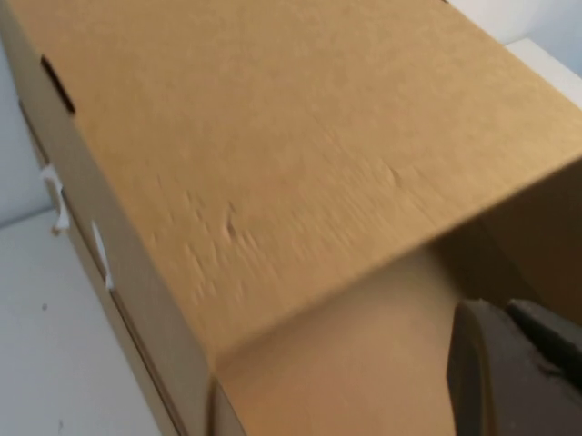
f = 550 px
Query: What's the depth of the surface at (x=134, y=371) in this frame in cm? Digits only.
Result: 51.5
Query: Checking: how far is the surface at (x=395, y=65) from my camera right now in cm? Digits only.
Result: 33.8
Query: Can you tell how far the surface at (x=222, y=46) is from the camera in cm? Digits only.
Result: 33.3
Query: The surface at (x=558, y=381) or the surface at (x=529, y=134): which one is nearer the camera?
Result: surface at (x=558, y=381)
Query: distance camera the surface at (x=363, y=111)
(Unit: cm) Digits only.
Result: 31.1
Query: I want to know how far the surface at (x=358, y=93) is from the camera. (Unit: cm) Digits only.
Result: 32.1
Query: What is the true 3D distance from the surface at (x=395, y=65) to the surface at (x=358, y=93) in cm? Digits only.
Result: 3.6
